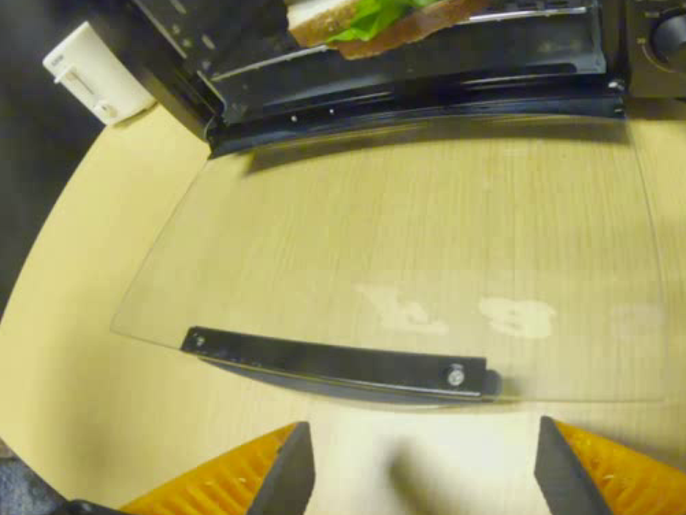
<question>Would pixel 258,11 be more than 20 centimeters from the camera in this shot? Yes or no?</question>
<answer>Yes</answer>
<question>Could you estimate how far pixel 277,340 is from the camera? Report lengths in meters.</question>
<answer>About 0.199 meters</answer>
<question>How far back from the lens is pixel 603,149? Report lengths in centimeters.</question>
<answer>About 21.1 centimeters</answer>
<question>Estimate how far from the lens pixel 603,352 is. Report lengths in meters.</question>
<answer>About 0.158 meters</answer>
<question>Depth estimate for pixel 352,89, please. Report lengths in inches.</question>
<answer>About 10.3 inches</answer>
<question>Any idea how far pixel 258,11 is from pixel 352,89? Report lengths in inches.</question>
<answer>About 5.7 inches</answer>
